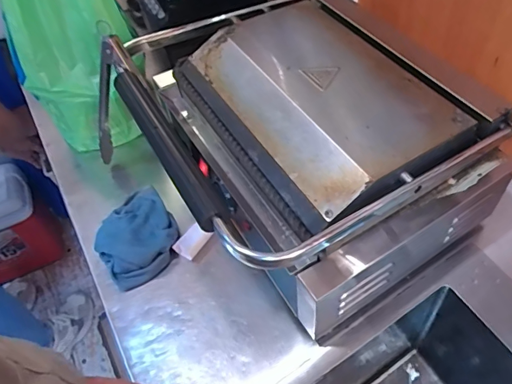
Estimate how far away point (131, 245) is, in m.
0.55
